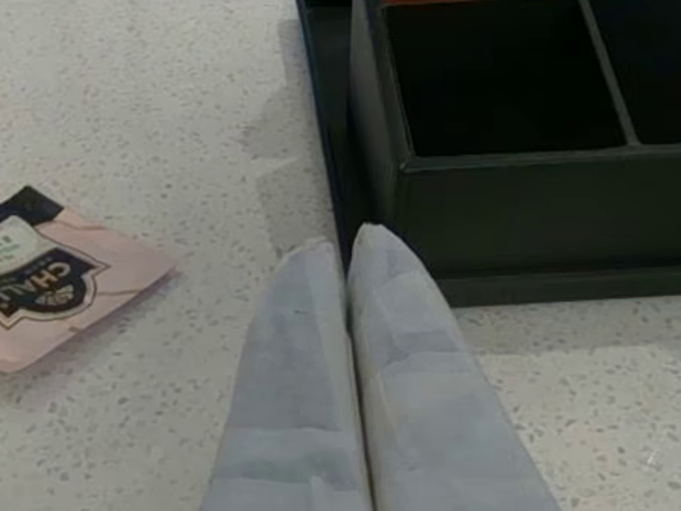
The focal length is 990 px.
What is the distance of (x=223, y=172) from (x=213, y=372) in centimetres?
11.6

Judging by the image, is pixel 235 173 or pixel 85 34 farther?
pixel 85 34

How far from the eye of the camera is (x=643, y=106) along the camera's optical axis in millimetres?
403

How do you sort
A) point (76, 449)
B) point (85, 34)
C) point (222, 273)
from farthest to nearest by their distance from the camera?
point (85, 34), point (222, 273), point (76, 449)

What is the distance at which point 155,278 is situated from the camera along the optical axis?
379 mm

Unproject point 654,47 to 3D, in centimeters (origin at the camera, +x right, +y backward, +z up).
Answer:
(11.6, -38.7, 7.7)

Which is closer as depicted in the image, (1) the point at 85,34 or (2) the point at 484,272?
(2) the point at 484,272

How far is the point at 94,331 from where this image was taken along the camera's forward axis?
0.36m

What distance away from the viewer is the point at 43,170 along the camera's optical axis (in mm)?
432

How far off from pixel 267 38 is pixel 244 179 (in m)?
0.12

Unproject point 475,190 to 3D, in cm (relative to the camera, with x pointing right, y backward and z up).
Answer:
(4.3, -33.6, 2.1)

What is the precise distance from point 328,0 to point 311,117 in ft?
0.27

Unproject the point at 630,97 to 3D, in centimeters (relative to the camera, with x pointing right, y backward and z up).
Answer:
(11.0, -39.8, 6.1)

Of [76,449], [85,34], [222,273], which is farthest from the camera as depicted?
[85,34]

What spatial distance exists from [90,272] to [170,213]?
0.166ft

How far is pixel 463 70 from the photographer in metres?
0.39

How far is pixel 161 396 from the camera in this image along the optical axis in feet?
1.11

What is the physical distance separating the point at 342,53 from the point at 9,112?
162 millimetres

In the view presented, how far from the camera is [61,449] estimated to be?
319 millimetres

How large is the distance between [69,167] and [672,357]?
0.857 ft

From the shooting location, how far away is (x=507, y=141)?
0.40m

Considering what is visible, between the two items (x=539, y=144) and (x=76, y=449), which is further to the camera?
(x=539, y=144)

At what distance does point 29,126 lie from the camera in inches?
17.91
